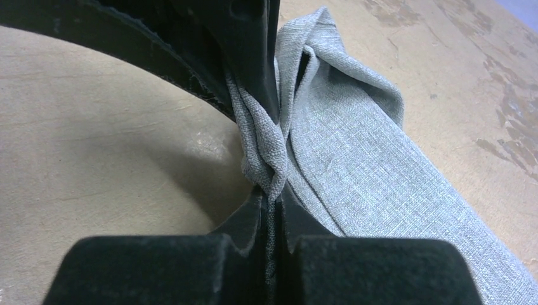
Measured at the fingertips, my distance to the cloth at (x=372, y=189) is 0.063 m.
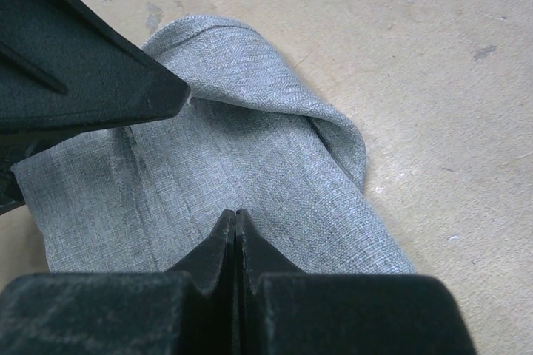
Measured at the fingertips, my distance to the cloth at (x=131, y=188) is 0.058 m.
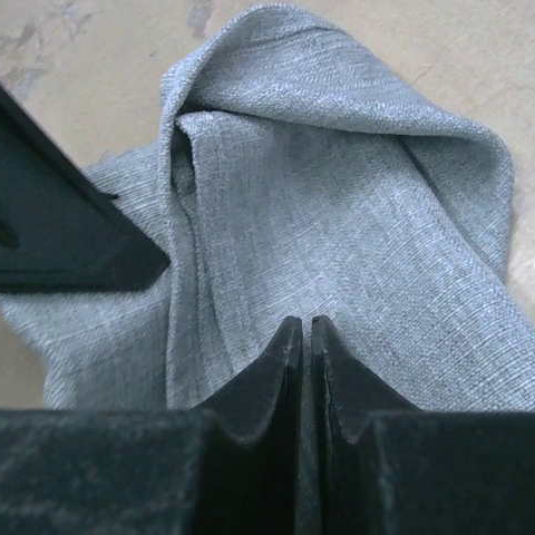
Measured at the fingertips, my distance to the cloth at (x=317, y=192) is 0.043 m.
